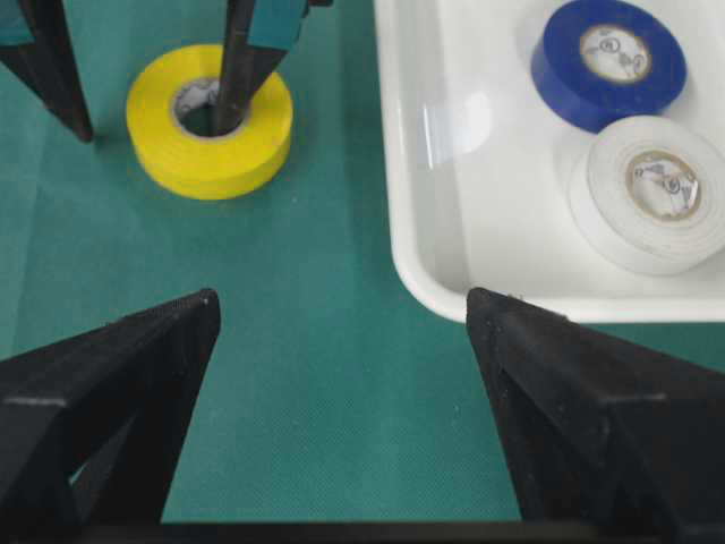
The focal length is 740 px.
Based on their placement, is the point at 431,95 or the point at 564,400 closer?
the point at 564,400

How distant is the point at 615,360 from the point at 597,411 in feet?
0.05

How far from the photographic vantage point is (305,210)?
32.8cm

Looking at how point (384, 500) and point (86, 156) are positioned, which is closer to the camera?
point (384, 500)

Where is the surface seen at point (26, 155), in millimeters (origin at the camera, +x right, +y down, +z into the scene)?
(-146, -56, 322)

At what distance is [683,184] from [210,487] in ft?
0.81

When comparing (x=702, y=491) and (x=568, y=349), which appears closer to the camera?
(x=702, y=491)

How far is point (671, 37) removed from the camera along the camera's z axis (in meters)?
0.38

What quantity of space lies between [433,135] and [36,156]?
181 millimetres

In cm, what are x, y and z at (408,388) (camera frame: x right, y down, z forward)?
(2.0, 4.3, 30.1)

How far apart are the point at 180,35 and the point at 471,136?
5.93 inches

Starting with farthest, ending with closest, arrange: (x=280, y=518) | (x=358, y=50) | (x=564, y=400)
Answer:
(x=358, y=50)
(x=280, y=518)
(x=564, y=400)

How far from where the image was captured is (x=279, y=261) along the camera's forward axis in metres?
0.32

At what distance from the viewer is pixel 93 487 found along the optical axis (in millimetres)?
118

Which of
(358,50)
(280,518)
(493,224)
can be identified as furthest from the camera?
(358,50)

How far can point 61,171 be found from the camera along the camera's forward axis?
32.1cm

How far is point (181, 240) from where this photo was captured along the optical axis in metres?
0.32

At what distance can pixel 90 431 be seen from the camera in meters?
0.09

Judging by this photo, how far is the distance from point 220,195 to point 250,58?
0.228 ft

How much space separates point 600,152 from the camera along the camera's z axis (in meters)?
0.34

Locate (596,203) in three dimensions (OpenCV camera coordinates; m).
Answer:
(0.106, -0.036, 0.329)

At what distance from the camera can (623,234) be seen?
32.4 cm

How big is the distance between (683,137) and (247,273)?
21.6cm
